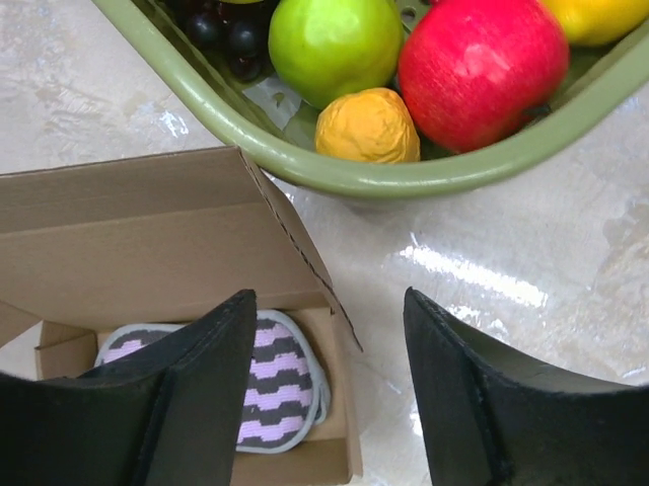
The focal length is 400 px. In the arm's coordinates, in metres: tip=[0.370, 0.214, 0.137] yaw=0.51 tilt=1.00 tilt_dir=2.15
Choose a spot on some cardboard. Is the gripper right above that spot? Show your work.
Cardboard: at (112, 245)
Where the gripper would land: (350, 296)
Offset right in the picture ≈ -0.084 m
Offset up in the picture ≈ 0.020 m
Picture right, in the arm's axes = (cos(yaw), sin(yaw)) = (cos(0.51), sin(0.51)) = (0.873, 0.488)
Picture up, in the arm's axes = (-sin(yaw), cos(yaw)) = (-0.488, 0.873)
Move = offset right * picture right + offset up * picture up = -0.084 * (0.873, 0.488) + 0.020 * (-0.488, 0.873) = (-0.083, -0.024) m
Goal = tip + move = (0.370, 0.214) + (-0.083, -0.024) = (0.287, 0.190) m
Distance to move = sqrt((-0.083)^2 + (-0.024)^2) = 0.086 m
Lined up (within 0.02 m)? 0.086 >= 0.02, so no
